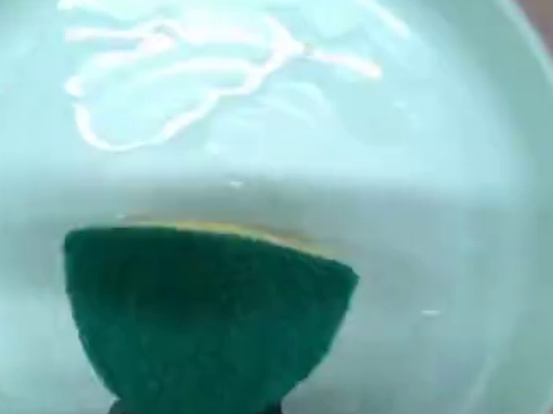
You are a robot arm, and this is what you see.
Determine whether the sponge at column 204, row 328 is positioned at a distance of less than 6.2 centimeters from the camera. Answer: nope
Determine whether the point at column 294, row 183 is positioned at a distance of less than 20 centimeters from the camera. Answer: yep
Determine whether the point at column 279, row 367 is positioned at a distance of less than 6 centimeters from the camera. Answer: nope
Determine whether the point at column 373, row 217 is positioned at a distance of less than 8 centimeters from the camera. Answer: nope
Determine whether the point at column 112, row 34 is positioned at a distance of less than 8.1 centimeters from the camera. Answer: nope
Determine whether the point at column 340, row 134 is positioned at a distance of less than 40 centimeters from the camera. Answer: yep
